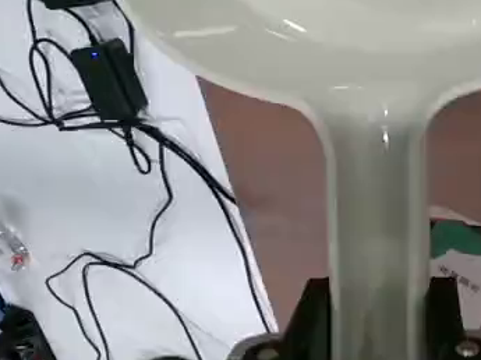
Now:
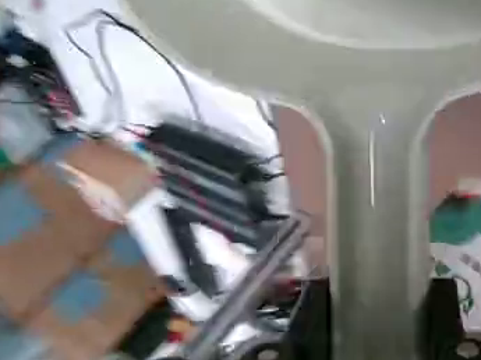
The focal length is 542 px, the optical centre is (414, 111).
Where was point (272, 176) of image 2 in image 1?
out of view
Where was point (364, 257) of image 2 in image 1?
moved
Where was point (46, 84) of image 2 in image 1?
[26, 356]
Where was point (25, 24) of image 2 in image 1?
[6, 287]
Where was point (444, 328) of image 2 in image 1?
on the gripper
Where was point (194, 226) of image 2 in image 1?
out of view
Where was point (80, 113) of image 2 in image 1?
out of view
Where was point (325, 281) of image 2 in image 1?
on the gripper
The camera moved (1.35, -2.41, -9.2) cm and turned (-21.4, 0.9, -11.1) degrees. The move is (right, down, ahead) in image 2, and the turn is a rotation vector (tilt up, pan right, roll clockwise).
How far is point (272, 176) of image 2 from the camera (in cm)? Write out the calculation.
In image 1: out of view, so can't triangulate
Depth: about 93.9 cm
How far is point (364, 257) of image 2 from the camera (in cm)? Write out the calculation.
In image 1: it moved, so can't triangulate
Depth: about 14.0 cm
